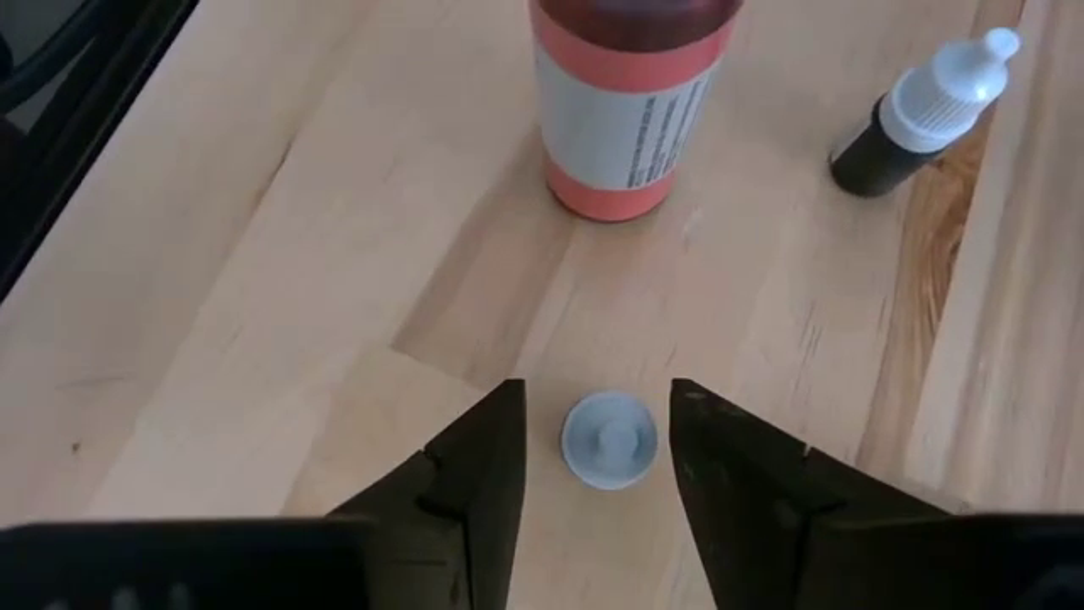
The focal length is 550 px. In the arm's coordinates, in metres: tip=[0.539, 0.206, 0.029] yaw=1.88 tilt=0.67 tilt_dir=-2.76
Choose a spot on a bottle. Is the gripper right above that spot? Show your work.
Bottle: pixel (939, 99)
Spot straight below the gripper: (601, 399)
Gap right in the image ≈ 0.069 m
Gap up in the image ≈ 0.058 m
Image right, in the arm's axes = (cos(yaw), sin(yaw)) = (cos(1.88), sin(1.88)) = (-0.304, 0.953)
Image up, in the arm's axes = (-sin(yaw), cos(yaw)) = (-0.953, -0.304)
Move = gap right × image right + gap up × image up = 0.069 × (-0.304, 0.953) + 0.058 × (-0.953, -0.304) = (-0.076, 0.048) m
Goal = tip + move = (0.539, 0.206) + (-0.076, 0.048) = (0.463, 0.254) m
Length of the move = √((-0.076)² + 0.048²) = 0.090 m
Lined up (within 0.02 m)? 0.090 ≥ 0.02, so no
